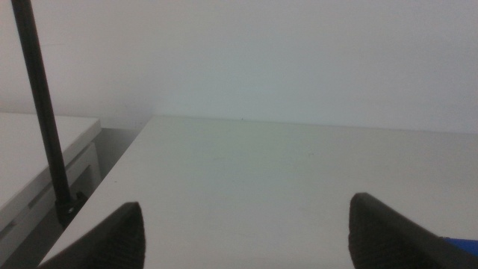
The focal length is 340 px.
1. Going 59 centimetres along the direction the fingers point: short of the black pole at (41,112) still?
nope
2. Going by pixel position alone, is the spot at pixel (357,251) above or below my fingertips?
below
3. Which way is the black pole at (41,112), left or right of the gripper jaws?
left
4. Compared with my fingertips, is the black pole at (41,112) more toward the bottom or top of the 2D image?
top
